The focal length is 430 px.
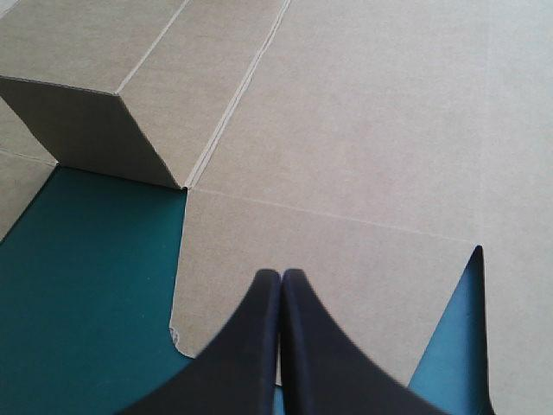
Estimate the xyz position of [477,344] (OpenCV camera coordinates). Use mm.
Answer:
(103, 80, 219)

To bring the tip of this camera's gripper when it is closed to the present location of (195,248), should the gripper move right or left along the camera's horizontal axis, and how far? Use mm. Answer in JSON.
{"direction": "left", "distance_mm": 50}

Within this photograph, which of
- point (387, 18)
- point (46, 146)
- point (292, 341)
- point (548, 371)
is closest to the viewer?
point (292, 341)

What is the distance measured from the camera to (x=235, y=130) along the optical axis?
12.48 inches

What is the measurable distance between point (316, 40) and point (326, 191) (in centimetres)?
16.3

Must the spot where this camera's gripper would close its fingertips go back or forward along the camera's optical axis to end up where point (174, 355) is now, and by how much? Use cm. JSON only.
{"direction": "forward", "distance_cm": 10.2}

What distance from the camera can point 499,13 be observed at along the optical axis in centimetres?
38.1

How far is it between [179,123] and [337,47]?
15.2 cm

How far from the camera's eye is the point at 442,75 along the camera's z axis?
33.9 centimetres

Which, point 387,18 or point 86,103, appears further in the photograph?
point 387,18

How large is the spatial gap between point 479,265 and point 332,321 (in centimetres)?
18.6

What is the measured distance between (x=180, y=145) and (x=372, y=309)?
0.572 ft

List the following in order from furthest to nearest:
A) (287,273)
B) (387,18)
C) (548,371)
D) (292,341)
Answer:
(387,18) > (548,371) > (287,273) > (292,341)

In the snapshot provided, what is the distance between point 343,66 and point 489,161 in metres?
0.137

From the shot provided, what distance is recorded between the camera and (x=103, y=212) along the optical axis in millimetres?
281

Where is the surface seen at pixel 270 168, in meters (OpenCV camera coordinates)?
(-0.003, -0.013, 0.294)

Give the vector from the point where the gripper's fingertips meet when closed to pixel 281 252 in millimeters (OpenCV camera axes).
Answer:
(2, 7, 133)

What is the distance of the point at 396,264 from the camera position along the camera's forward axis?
0.809 feet

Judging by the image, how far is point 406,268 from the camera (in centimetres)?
24.5

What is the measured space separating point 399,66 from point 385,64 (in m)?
0.011

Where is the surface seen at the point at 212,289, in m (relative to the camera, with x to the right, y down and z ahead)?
(-0.036, 0.058, 0.244)

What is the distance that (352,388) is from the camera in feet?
0.218

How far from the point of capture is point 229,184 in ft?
0.942

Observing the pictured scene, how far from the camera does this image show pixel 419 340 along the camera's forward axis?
22.1 centimetres

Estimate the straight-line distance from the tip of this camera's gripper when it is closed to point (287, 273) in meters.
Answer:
0.012

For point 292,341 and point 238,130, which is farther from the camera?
point 238,130

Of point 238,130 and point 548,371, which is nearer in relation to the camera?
point 548,371
